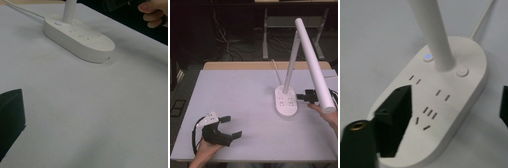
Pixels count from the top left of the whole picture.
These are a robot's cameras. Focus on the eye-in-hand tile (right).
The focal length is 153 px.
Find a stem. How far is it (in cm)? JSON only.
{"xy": [433, 31], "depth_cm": 13.5}
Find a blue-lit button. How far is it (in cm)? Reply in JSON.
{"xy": [427, 57], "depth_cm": 20.2}
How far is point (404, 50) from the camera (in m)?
0.268
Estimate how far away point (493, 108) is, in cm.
17.9
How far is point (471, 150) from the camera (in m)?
0.163
